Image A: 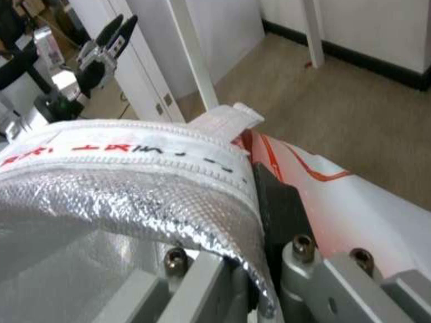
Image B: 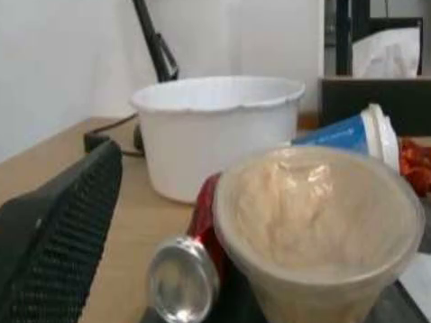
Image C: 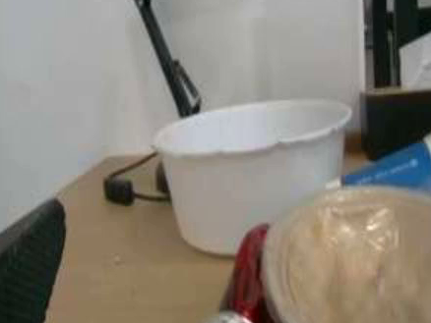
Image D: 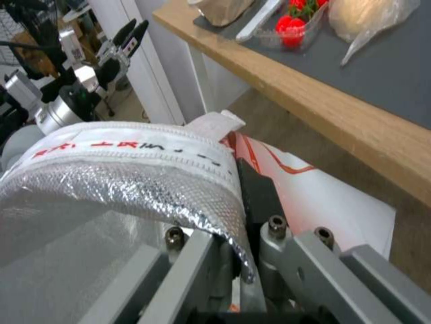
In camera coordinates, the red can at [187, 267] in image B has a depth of 0.299 meters.
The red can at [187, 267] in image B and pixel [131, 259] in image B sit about 0.134 meters from each other.
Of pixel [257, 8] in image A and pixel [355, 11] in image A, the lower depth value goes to pixel [355, 11] in image A.
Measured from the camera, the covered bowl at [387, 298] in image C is 0.334 meters away.
